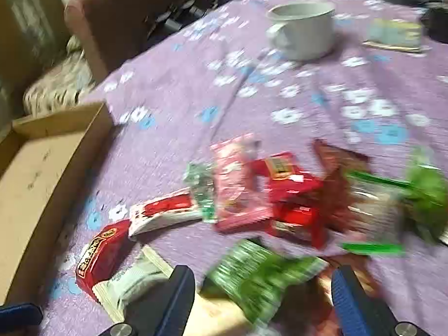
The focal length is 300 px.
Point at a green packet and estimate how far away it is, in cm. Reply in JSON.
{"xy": [259, 280], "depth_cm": 14.2}
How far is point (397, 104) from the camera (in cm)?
26.0
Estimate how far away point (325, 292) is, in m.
0.162
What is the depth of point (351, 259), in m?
0.171
